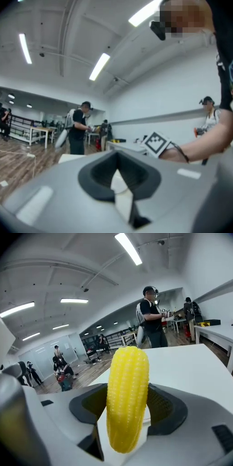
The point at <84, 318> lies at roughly 504 centimetres from the camera.
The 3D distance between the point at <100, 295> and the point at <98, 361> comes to 376 centimetres.
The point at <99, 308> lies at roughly 396 centimetres from the camera.
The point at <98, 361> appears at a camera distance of 342 centimetres.
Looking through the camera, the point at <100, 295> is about 351 centimetres away.
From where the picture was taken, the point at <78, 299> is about 245 centimetres away.
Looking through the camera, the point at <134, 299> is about 276 centimetres away.
